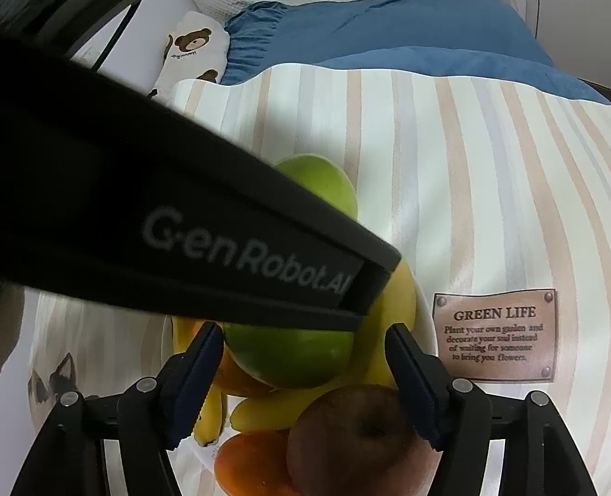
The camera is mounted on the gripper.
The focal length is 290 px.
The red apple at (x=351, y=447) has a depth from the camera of 8.3 cm.
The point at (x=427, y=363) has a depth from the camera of 8.5 cm.
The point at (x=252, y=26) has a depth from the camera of 103.9 cm.
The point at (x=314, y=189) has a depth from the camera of 12.6 cm.
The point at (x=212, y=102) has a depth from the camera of 24.4 cm.
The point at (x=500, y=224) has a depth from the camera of 15.0 cm.
